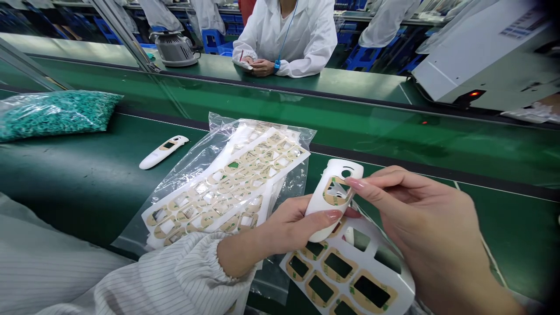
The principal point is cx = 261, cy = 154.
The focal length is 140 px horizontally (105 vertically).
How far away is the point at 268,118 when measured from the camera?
3.528 ft

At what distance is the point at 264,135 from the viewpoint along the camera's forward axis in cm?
31.7

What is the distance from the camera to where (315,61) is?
1.915ft

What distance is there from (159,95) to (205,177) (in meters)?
0.833

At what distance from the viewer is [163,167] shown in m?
0.326

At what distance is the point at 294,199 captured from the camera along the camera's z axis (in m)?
0.174

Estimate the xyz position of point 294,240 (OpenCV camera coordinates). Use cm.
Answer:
(3.3, 11.5, 13.8)

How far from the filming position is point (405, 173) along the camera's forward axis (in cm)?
13.7

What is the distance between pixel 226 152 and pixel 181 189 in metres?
0.128

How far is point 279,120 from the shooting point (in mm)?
1119

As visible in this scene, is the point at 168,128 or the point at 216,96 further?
the point at 216,96

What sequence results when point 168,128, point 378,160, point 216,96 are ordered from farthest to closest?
point 216,96 > point 168,128 > point 378,160

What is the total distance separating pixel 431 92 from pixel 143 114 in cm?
101.7

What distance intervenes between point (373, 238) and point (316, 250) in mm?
68

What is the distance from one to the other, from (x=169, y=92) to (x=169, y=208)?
86.8cm

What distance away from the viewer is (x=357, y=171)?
162 mm

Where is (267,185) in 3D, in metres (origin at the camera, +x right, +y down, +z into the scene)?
(0.012, 0.078, 0.266)

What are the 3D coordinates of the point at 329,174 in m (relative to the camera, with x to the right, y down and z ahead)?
(0.082, 0.030, 0.165)

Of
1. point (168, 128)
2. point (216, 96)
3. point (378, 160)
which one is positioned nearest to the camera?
point (378, 160)

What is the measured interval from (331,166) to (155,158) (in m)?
0.368

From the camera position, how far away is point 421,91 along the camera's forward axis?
0.553m
